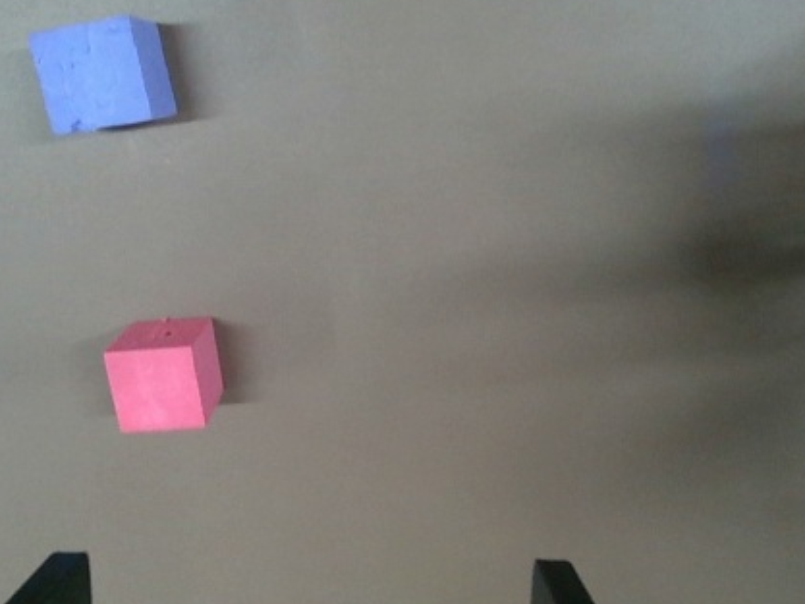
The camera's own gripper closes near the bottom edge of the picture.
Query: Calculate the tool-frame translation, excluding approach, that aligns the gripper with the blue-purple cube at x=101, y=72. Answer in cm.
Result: 14.1cm to the left; 18.2cm up.
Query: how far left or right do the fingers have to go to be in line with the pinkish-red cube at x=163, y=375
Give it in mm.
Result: 120mm to the left.
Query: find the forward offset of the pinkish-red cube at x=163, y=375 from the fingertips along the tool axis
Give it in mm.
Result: 332mm.
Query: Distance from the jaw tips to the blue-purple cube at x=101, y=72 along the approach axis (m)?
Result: 0.288m.
